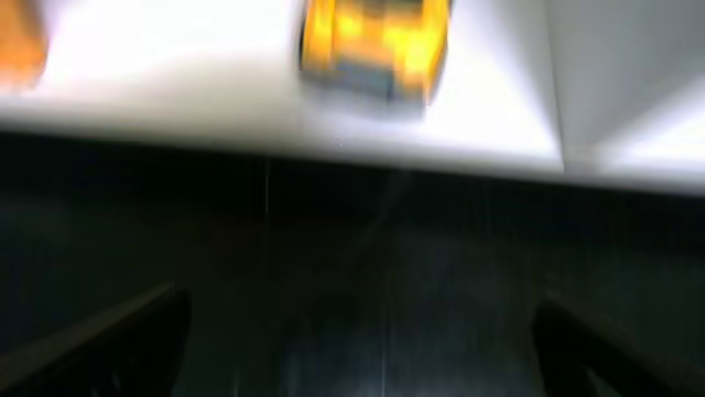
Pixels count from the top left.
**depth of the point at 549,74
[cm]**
18.6 centimeters.

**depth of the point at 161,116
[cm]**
16.7 centimeters.

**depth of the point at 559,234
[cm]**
25.6 centimeters.

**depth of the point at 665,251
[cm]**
25.5 centimeters.

